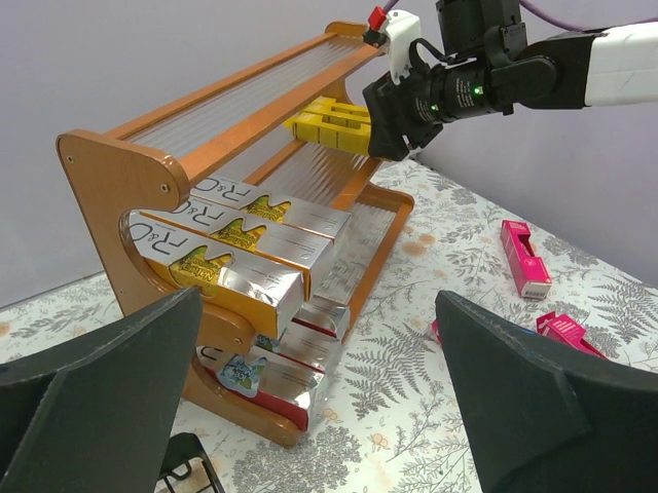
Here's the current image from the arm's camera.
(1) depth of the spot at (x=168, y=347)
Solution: Close to 11.9 centimeters.
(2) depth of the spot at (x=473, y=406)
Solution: Close to 11.5 centimeters.
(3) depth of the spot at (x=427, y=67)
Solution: Close to 46.3 centimeters.
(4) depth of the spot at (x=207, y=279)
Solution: Close to 32.5 centimeters.
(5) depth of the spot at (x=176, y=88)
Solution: Close to 55.2 centimeters.
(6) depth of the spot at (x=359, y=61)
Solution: Close to 51.0 centimeters.
